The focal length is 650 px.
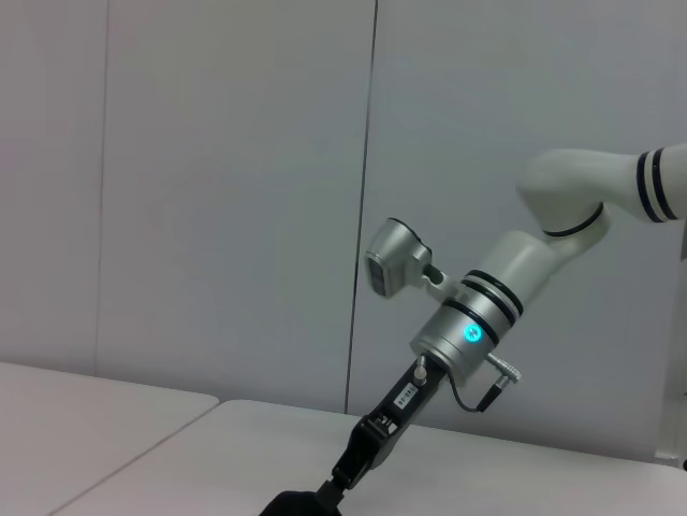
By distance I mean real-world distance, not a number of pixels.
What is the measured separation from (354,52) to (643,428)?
0.57 meters

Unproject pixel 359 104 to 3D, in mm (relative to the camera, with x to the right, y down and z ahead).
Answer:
(28, -195, 816)

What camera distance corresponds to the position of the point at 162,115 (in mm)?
874

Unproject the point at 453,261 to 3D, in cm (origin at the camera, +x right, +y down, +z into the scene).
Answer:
(14.6, 0.1, 81.3)

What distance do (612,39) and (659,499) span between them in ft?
1.63

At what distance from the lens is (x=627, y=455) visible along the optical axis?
0.78 meters

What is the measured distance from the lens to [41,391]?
0.85 meters

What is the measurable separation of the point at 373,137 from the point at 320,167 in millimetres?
77

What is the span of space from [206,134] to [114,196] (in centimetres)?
15.9

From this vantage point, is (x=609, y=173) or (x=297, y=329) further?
(x=297, y=329)

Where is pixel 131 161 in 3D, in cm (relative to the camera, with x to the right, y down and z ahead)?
(-27.7, -13.5, 89.1)

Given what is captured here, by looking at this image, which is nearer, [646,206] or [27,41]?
[646,206]

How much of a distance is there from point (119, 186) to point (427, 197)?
0.42m

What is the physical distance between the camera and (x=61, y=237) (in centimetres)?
92.5

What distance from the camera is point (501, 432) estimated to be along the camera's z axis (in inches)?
32.16

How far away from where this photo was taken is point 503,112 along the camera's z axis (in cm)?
78.0

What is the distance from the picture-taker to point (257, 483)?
63.3 centimetres

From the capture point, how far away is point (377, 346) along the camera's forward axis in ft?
2.78

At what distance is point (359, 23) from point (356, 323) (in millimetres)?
374

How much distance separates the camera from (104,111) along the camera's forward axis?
2.920 feet

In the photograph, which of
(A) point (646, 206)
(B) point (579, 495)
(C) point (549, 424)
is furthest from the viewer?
(C) point (549, 424)

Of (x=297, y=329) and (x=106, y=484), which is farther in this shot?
(x=297, y=329)

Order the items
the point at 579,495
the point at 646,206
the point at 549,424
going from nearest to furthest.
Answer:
the point at 646,206 < the point at 579,495 < the point at 549,424
